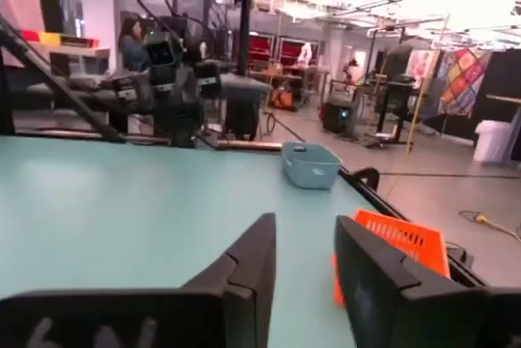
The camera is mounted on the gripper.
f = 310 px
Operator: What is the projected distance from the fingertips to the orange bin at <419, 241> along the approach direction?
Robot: Around 26.5 centimeters to go.
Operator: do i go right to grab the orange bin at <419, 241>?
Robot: yes
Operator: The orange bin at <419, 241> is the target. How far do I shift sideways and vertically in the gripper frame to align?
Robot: Shift 18.0 centimeters to the right and 17.3 centimeters down.
